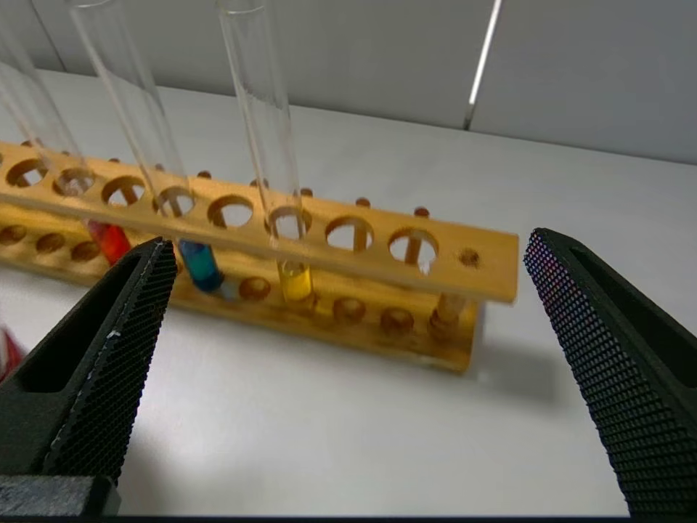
Prompt: Depth estimate for point column 357, row 391, please.
Response: 0.265 m

Prompt: Relative to the teal-blue tube seen at column 144, row 153, how far back does point column 231, row 118 sit?
Response: 0.216 m

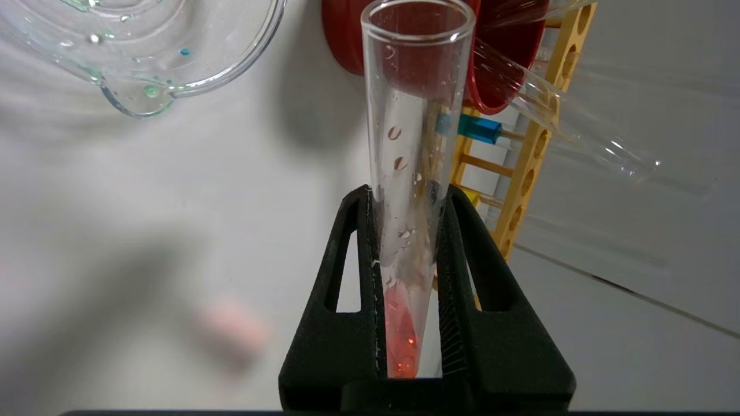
Prompt: Depth estimate for point column 492, row 67, please.
Response: 0.191 m

Prompt: Relative to point column 65, row 236, how far back does point column 284, row 179 sit?
Response: 0.075 m

